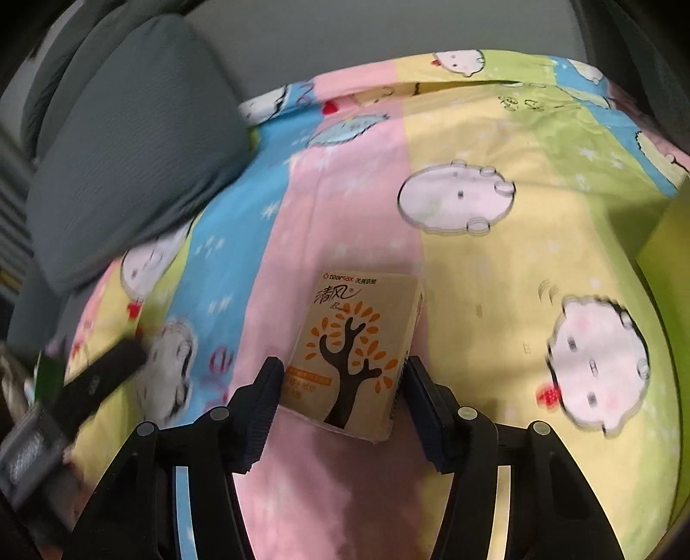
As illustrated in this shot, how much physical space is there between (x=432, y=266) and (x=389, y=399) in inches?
3.15

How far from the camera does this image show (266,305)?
174 millimetres

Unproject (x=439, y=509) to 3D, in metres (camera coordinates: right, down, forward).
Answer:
(0.041, 0.092, 0.081)

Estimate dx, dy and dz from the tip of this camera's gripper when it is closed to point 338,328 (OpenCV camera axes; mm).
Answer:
(-3, -22, -15)

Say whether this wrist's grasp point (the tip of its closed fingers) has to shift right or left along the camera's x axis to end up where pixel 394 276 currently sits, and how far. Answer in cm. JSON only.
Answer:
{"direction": "right", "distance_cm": 2.3}

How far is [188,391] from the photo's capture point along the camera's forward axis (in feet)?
0.535

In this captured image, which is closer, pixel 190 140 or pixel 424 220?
pixel 424 220

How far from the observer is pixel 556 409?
0.080m

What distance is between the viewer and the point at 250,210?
24.8 cm

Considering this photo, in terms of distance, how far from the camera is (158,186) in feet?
0.784

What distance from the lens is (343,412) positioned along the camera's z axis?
0.303 feet

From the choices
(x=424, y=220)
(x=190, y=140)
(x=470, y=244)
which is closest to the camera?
(x=470, y=244)

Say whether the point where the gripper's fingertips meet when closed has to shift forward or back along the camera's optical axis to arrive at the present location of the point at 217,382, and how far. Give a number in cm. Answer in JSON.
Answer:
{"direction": "forward", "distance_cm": 2.8}

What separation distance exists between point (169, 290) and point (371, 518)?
10.81 inches

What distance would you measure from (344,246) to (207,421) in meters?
0.134

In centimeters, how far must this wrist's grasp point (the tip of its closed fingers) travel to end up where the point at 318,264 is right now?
7.3

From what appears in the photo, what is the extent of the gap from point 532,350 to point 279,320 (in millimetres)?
144

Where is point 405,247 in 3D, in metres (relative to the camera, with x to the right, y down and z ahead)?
(0.037, -0.029, 0.154)

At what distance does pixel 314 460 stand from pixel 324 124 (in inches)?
15.04

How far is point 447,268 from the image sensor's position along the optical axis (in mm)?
137

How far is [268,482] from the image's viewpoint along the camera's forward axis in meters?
0.114

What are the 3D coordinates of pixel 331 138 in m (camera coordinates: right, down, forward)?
(-0.013, -0.171, 0.256)

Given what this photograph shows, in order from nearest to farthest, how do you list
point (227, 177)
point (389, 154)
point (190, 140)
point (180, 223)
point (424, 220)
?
1. point (424, 220)
2. point (389, 154)
3. point (190, 140)
4. point (227, 177)
5. point (180, 223)

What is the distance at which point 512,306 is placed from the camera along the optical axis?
0.112m

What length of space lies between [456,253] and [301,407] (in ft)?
0.368

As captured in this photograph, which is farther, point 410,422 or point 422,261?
point 422,261

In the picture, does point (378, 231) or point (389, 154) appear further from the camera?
point (389, 154)
